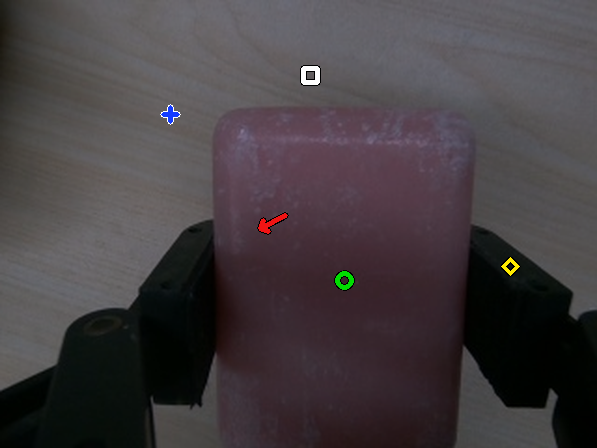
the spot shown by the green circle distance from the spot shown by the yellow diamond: 3.1 cm
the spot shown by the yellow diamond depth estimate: 7.6 cm
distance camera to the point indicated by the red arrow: 7.7 cm
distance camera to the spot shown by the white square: 13.6 cm
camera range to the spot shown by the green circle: 7.7 cm
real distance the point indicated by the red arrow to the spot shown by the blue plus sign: 8.5 cm
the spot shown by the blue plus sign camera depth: 14.2 cm
